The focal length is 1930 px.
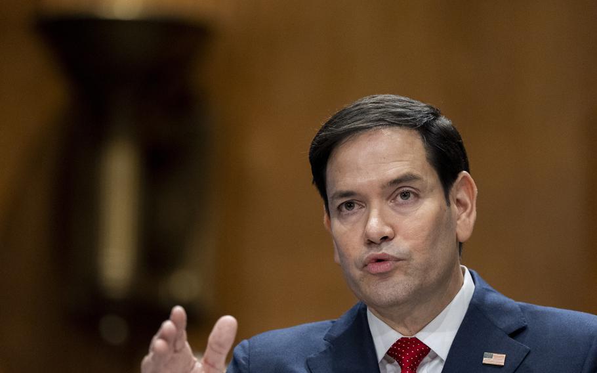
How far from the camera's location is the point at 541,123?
8852mm

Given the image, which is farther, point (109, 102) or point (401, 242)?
point (109, 102)

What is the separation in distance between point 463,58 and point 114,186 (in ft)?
5.67

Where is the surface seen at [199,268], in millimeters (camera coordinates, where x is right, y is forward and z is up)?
(-462, 9016, -382)

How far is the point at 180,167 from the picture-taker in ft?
29.8

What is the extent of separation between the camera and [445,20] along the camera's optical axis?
908 cm

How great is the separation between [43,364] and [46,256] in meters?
0.50

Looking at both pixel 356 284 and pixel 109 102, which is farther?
pixel 109 102

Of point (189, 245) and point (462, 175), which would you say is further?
point (189, 245)

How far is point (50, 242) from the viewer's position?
897 centimetres

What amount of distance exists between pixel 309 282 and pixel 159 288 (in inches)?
27.5

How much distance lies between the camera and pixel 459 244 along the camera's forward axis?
5.43m

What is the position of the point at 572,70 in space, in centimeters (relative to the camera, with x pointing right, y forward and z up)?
(126, 886, 53)

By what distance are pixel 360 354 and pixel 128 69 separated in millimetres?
3715

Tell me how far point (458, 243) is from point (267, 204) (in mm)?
3705

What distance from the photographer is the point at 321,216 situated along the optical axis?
8.91 meters

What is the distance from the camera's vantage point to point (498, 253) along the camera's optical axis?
28.9 feet

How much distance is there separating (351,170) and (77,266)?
395 centimetres

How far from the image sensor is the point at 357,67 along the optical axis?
29.7ft

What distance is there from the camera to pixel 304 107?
9.05 metres

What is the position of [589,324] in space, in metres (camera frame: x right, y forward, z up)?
(0.76, 5.01, -0.36)
